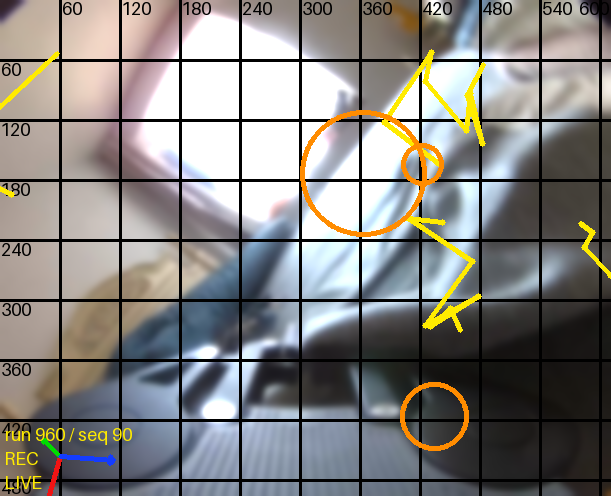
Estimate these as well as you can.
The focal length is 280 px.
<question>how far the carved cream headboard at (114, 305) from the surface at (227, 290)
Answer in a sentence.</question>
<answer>As the crow flies, the carved cream headboard at (114, 305) to the surface at (227, 290) is 2.5 feet.</answer>
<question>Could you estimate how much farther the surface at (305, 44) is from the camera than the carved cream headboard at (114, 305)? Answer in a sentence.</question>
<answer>The distance from the camera to the surface at (305, 44) exceeds that to the carved cream headboard at (114, 305) by 1.1 feet.</answer>
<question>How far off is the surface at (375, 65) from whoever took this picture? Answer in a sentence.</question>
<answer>The depth of the surface at (375, 65) is 5.4 feet.</answer>
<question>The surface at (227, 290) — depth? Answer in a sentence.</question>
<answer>In camera coordinates, the surface at (227, 290) has a depth of 3.8 feet.</answer>
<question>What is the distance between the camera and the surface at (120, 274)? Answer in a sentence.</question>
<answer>Measured from the camera, the surface at (120, 274) is 4.7 feet away.</answer>
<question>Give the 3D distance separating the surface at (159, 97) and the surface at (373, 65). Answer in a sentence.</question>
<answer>A string stretched from the surface at (159, 97) to the surface at (373, 65) would measure 6.2 feet.</answer>
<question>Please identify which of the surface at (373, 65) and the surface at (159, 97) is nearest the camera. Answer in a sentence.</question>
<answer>Comparing how far the surface at (373, 65) and the surface at (159, 97) are from the camera, the nearer is the surface at (373, 65).</answer>
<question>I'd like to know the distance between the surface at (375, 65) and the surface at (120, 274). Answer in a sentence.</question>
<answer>The surface at (120, 274) lies at a distance from the surface at (375, 65) of about 7.2 feet.</answer>
